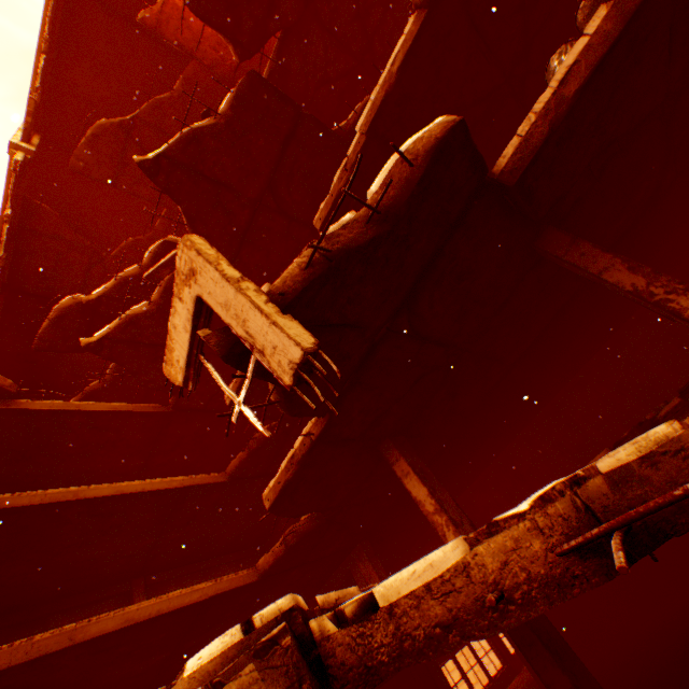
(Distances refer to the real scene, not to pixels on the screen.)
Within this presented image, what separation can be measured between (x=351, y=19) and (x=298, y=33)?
1.77 m

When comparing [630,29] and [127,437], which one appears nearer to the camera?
[630,29]

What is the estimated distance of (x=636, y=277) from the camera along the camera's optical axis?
4.82 m

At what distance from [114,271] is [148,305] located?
6135 mm

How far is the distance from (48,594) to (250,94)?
47.0 feet

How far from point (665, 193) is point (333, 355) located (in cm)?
800

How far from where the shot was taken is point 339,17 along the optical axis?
33.3 ft

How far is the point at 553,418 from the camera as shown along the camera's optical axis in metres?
12.0

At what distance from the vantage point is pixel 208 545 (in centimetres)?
1252

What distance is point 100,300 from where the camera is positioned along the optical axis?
1098 centimetres

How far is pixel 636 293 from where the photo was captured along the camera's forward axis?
480 centimetres

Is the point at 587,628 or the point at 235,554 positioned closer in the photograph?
the point at 587,628

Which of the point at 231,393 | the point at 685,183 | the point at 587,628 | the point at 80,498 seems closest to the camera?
the point at 231,393

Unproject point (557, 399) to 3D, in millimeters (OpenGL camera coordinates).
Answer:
(7445, -1941, -12062)

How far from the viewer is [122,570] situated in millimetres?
10820

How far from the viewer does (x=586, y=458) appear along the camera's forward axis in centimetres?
1122

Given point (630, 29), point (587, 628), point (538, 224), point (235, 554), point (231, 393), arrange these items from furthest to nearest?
point (235, 554)
point (587, 628)
point (538, 224)
point (630, 29)
point (231, 393)

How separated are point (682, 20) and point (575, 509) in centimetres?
627

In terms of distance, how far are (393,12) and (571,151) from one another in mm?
10016

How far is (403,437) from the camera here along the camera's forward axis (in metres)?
7.81

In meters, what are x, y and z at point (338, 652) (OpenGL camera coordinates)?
(-0.03, -1.37, -1.53)

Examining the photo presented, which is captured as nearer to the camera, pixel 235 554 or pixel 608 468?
pixel 608 468

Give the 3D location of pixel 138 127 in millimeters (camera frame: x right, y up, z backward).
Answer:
(-7008, 7374, -11711)
